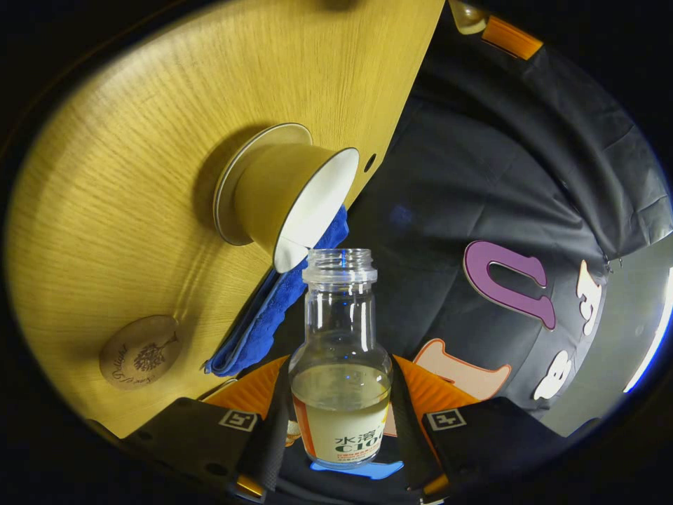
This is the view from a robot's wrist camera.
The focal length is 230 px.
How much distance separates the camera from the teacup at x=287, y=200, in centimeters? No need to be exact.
Roughly 11 centimeters.
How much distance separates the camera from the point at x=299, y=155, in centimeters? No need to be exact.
Roughly 12 centimeters.
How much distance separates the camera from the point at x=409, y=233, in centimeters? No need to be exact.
Roughly 57 centimeters.
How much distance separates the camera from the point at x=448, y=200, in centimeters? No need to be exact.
Roughly 53 centimeters.
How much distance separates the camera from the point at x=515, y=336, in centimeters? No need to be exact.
Roughly 44 centimeters.
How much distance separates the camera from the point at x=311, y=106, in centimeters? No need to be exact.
Roughly 17 centimeters.
